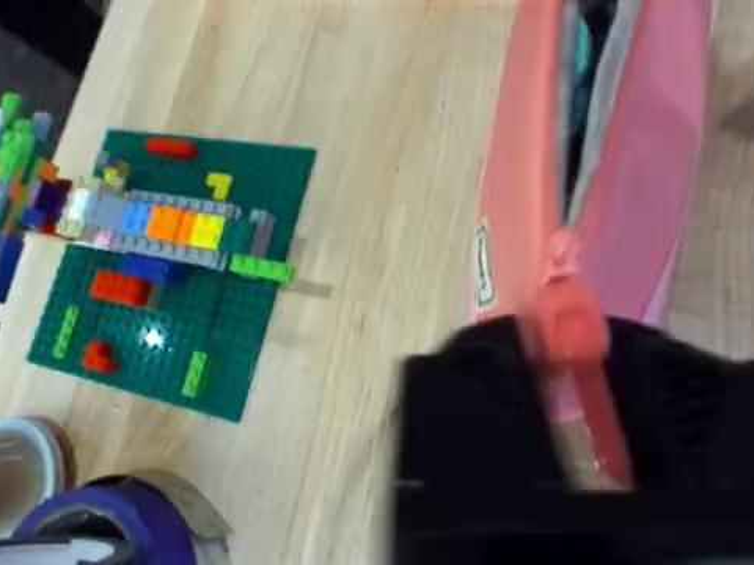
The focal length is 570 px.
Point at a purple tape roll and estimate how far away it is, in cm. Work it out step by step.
Position in the image: (126, 507)
Edge pixels: (44, 502), (188, 533)
Span in pixels = √((188 − 44)² + (533 − 502)²) = 147 px
Physical span ≈ 7.1 cm
Distance from the camera = focal length × physical span / span in pixels = 570 × 7.1 / 147 = 27.5 cm
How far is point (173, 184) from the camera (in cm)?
35.9
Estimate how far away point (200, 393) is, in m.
0.315
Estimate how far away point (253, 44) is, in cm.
37.2
